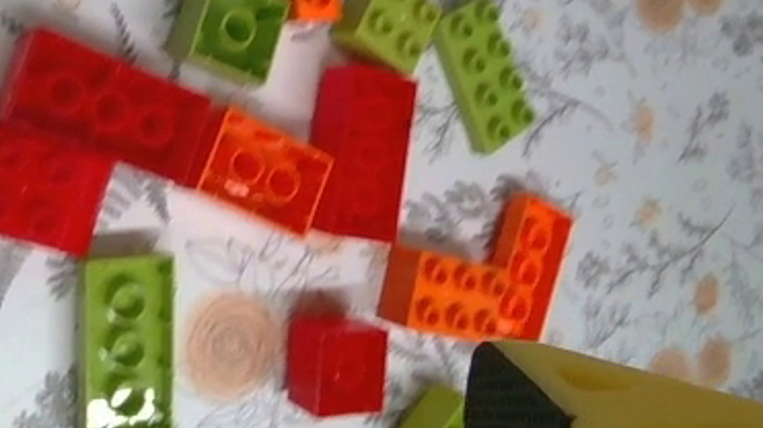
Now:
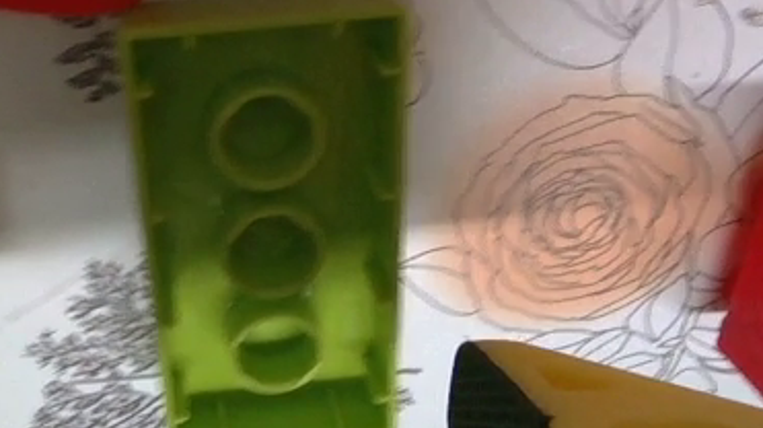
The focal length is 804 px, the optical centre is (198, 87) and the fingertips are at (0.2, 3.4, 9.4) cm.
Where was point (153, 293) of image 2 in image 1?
[73, 383]
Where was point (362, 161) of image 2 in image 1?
[159, 316]
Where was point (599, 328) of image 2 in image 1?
[245, 400]
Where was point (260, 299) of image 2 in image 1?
[122, 377]
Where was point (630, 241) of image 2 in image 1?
[251, 357]
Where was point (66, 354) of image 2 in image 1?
[30, 424]
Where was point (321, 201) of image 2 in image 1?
[146, 331]
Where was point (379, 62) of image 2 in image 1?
[166, 278]
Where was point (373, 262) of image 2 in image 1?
[163, 362]
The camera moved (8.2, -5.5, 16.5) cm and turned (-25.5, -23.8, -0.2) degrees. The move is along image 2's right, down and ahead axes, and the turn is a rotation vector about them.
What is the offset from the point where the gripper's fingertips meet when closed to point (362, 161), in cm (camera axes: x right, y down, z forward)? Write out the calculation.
Same point in image 1: (159, 316)
Lens distortion: small
Corrected for the turn = (159, 316) rotated by (25.5, 23.8, 0.2) degrees = (509, -51)
Disparity in y = -51 - 161 = -212 px
Pixels from centre = -51 - 87 = -138 px
Depth = (focal length · move down - pixels from centre · move ahead) / disparity = (804 · (-5.5) - (-138) · 16.5) / (-212) = (-4422 - (-2277)) / (-212) = -2145 / (-212) = 10.1 cm
Right of the camera = (x - centre x) · depth / focal length = (362 - 198) · 10.1 / 804 = 2.1 cm
Down from the camera = (y - centre y) · depth / focal length = (161 - 87) · 10.1 / 804 = 0.9 cm
From the fingertips = (right, down, depth) - fingertips = (2.1, 0.9, 10.1) - (0.2, 3.4, 9.4) = (1.9, -2.5, 0.7) cm
Between the fingers? no
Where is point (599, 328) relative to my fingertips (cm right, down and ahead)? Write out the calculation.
Same point in image 1: (245, 400)
Lens distortion: small
Corrected for the turn = (245, 400) rotated by (25.5, 23.8, 0.2) degrees = (598, 37)
Disparity in y = 37 - 328 = -291 px
Pixels from centre = 37 - 87 = -50 px
Depth = (focal length · move down - pixels from centre · move ahead) / disparity = (804 · (-5.5) - (-50) · 16.5) / (-291) = (-4422 - (-825)) / (-291) = -3597 / (-291) = 12.4 cm
Right of the camera = (x - centre x) · depth / focal length = (599 - 198) · 12.4 / 804 = 6.2 cm
Down from the camera = (y - centre y) · depth / focal length = (328 - 87) · 12.4 / 804 = 3.7 cm
From the fingertips = (right, down, depth) - fingertips = (6.2, 3.7, 12.4) - (0.2, 3.4, 9.4) = (6.0, 0.3, 3.0) cm
Between the fingers? no
